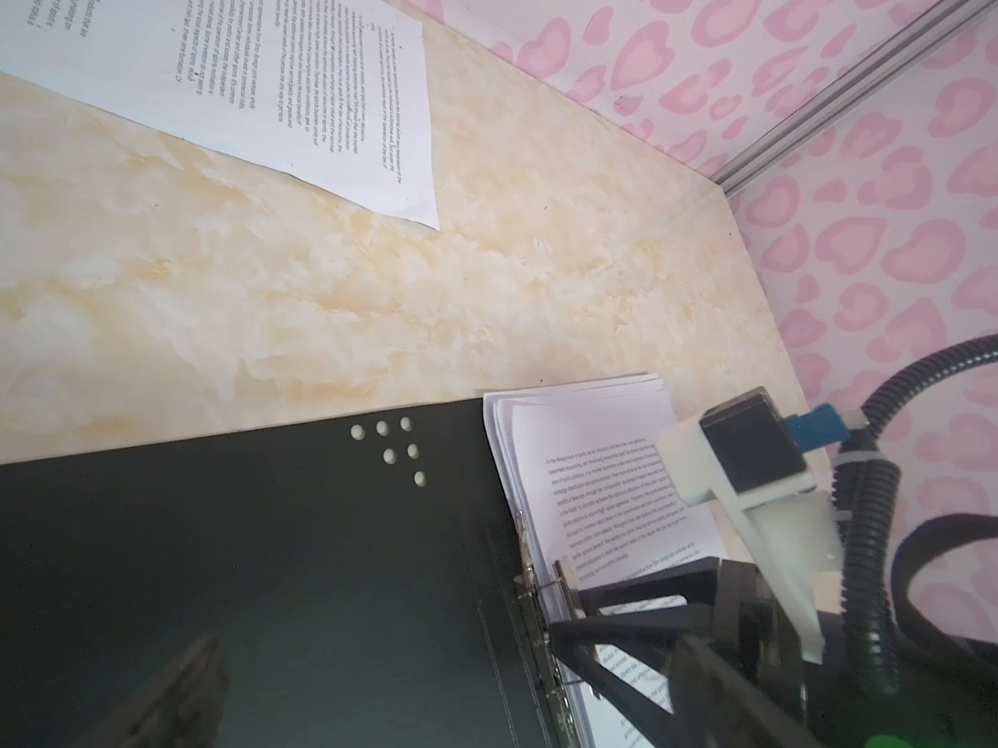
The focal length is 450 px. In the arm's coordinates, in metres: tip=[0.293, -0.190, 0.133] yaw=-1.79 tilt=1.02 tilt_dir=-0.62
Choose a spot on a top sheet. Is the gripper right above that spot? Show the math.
Top sheet: at (291, 85)
Going straight down, the gripper lands at: (283, 649)
Offset right in the picture ~ -0.040 m
Offset up in the picture ~ 0.307 m
Picture right, in the arm's axes = (cos(yaw), sin(yaw)) = (cos(-1.79), sin(-1.79)) = (-0.217, -0.976)
Picture up, in the arm's axes = (-sin(yaw), cos(yaw)) = (0.976, -0.217)
Move = offset right * picture right + offset up * picture up = -0.040 * (-0.217, -0.976) + 0.307 * (0.976, -0.217) = (0.308, -0.028) m
New position = tip + move = (0.293, -0.190) + (0.308, -0.028) = (0.601, -0.218) m
Distance to move = sqrt(0.308**2 + (-0.028)**2) = 0.309 m
Lined up (within 0.02 m)? 0.309 >= 0.02, so no
